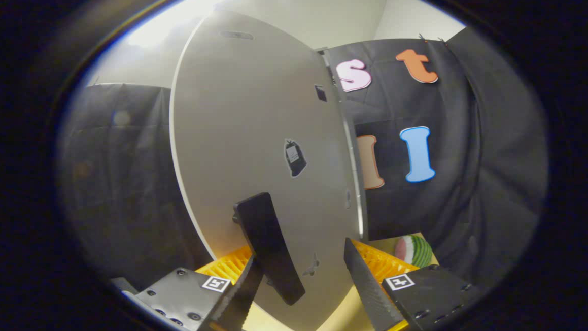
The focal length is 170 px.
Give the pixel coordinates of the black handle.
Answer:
(268, 245)

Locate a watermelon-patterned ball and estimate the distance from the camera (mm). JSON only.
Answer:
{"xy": [415, 251], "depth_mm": 426}

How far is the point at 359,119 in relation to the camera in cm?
73.8

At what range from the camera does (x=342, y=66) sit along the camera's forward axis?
711 millimetres

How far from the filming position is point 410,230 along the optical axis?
679 millimetres

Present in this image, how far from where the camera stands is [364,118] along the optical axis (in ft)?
2.369

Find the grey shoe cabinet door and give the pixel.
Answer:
(250,129)

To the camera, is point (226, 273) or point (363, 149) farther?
point (363, 149)

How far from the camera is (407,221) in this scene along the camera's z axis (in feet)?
2.249

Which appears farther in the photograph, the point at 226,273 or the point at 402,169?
the point at 402,169

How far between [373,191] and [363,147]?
0.261 metres

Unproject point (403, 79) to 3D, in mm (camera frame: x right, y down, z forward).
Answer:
(497, -487, 560)

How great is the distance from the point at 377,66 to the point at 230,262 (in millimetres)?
951

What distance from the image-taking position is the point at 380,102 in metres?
0.660

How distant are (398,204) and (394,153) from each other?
30.1 centimetres

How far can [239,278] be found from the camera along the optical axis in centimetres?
7.3

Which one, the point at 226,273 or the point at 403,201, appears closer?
the point at 226,273

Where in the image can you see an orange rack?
(382, 265)

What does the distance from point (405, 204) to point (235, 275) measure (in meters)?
0.867

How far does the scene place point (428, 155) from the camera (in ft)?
1.901

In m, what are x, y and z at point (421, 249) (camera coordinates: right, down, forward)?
(0.488, 0.369, 0.420)
